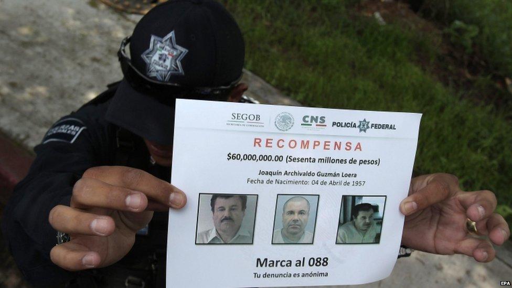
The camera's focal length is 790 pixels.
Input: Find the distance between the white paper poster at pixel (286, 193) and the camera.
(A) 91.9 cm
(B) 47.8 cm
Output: (A) 91.9 cm
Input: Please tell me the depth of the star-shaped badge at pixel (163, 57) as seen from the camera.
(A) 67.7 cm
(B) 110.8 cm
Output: (B) 110.8 cm
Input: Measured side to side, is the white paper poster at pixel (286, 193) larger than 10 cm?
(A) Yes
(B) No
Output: (A) Yes
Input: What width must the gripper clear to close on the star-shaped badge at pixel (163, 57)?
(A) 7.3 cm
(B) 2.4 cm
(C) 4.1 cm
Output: (A) 7.3 cm
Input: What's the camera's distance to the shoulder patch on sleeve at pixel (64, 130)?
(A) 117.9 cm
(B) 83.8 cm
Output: (A) 117.9 cm
